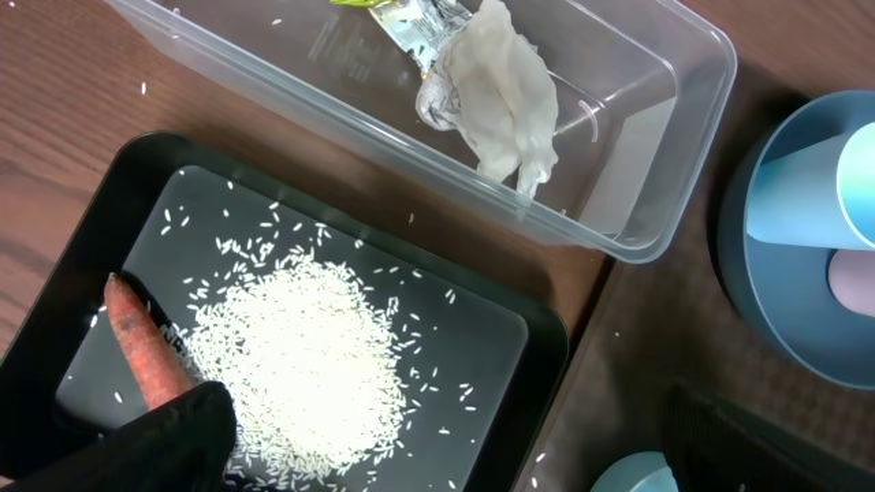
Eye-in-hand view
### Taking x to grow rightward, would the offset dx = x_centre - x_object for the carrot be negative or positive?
Positive.

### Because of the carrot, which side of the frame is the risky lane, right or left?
Left.

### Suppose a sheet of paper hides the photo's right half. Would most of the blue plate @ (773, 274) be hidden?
Yes.

